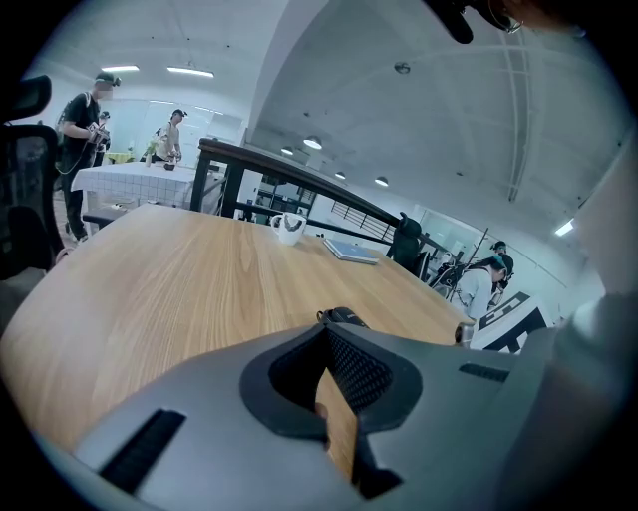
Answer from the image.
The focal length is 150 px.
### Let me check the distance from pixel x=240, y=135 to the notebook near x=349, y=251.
Roughly 4.52 metres in a straight line.

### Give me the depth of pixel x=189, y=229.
Roughly 0.32 metres from the viewpoint.

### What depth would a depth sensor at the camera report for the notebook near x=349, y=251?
0.59 metres from the camera.

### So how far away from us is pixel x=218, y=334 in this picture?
Close to 0.15 metres.

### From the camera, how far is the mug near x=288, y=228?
Depth: 0.44 metres.

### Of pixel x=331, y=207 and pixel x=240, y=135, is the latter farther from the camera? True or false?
False.

